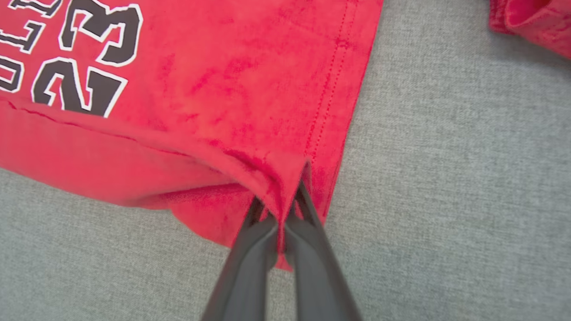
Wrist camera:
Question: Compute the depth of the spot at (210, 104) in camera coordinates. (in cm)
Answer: Approximately 15.4 centimetres.

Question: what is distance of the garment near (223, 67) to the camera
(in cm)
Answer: Approximately 15.3 centimetres.

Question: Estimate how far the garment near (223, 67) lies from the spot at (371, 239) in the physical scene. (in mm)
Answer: Approximately 114 millimetres.

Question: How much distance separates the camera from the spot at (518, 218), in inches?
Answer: Approximately 5.0 inches.

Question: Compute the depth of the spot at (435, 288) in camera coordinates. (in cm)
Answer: Approximately 12.9 centimetres.

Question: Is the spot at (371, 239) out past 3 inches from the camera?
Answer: Yes.

